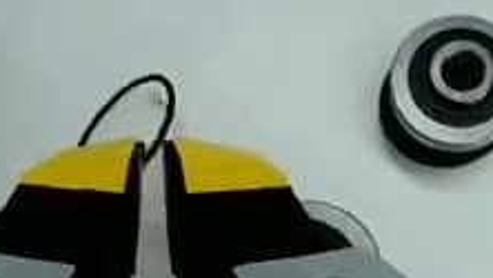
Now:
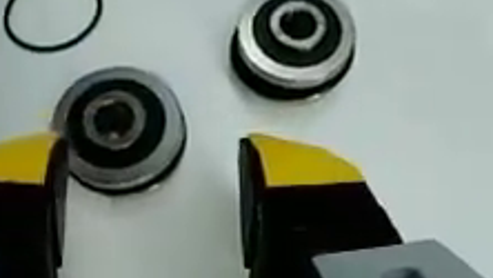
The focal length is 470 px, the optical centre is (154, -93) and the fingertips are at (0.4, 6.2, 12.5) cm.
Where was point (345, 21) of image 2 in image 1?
out of view
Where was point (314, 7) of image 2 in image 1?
[474, 43]
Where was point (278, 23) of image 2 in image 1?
[440, 75]
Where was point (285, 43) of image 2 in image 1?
[453, 99]
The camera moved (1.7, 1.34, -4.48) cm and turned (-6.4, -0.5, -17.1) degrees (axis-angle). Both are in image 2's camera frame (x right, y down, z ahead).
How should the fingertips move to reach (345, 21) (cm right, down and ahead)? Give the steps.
Same point in image 1: out of view, so can't triangulate
Depth by eye ≈ 15.0 cm
Right of the camera ≈ 6.6 cm
Down from the camera ≈ 3.9 cm
From the fingertips = (right, down, depth) − fingertips = (6.6, 3.9, 15.0) − (0.4, 6.2, 12.5) = (6.2, -2.3, 2.5) cm
Between the fingers? no
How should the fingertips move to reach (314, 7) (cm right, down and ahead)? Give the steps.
Same point in image 1: (474, 43)
Lens distortion: too large to triangulate
Depth by eye ≈ 15.6 cm
Right of the camera ≈ 5.6 cm
Down from the camera ≈ 3.5 cm
From the fingertips = (right, down, depth) − fingertips = (5.6, 3.5, 15.6) − (0.4, 6.2, 12.5) = (5.2, -2.7, 3.1) cm
Between the fingers? no
